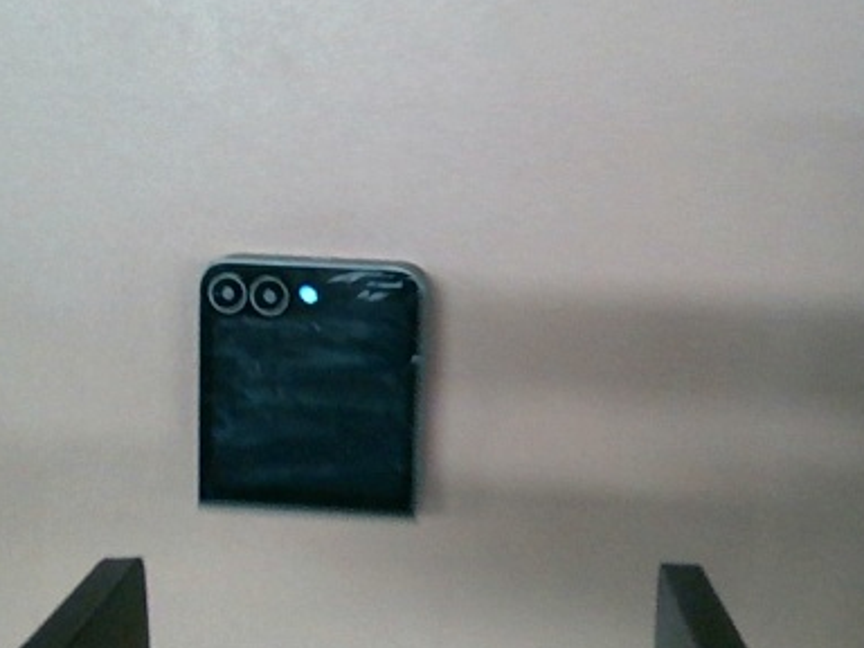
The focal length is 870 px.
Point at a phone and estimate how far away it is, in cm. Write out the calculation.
Location: (311, 390)
Edge pixels: (303, 512), (319, 258)
Size in pixels = sqrt((319 - 303)**2 + (512 - 258)**2) = 255 px
Actual size ~ 8.4 cm
Depth = focal length * actual size / size in pixels = 870 * 8.4 / 255 = 28.7 cm
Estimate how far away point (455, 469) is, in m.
0.293
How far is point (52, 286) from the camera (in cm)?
29.2
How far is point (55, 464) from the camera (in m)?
0.300
